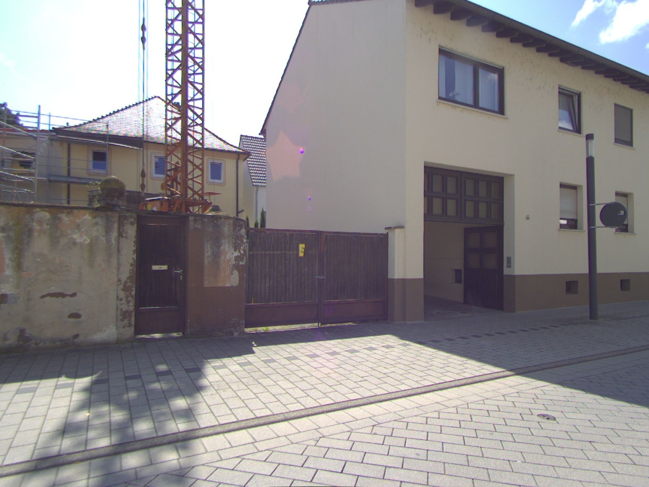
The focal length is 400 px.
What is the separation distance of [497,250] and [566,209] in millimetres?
3133

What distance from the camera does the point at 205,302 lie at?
7.16 metres

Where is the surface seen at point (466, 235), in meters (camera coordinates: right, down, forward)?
(4.43, -0.25, 12.58)

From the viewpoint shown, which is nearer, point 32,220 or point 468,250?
point 32,220

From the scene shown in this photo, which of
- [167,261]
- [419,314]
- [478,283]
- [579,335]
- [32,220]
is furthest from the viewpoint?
[478,283]

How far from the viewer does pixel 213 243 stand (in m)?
7.21

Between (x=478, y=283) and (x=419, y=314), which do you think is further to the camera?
(x=478, y=283)

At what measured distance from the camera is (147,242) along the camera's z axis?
22.9ft

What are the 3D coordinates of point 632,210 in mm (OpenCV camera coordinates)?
(10759, -1122, 14171)

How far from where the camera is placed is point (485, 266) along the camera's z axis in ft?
38.5

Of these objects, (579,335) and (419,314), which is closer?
(579,335)

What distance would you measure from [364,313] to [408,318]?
1022 millimetres

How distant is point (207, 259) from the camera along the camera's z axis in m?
7.14

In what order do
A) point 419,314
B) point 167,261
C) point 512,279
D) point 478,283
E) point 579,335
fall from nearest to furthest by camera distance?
point 167,261 < point 579,335 < point 419,314 < point 512,279 < point 478,283

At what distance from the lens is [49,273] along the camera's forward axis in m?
5.99

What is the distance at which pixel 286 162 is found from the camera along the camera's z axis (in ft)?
51.4

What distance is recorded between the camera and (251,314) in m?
7.90

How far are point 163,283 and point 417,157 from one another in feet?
20.2

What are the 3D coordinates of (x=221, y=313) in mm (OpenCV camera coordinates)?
(-1880, 1223, 7264)

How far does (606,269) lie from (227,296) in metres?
12.6

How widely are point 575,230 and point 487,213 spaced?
357 cm

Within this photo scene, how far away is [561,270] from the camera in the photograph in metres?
12.1

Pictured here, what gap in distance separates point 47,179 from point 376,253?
19651 mm
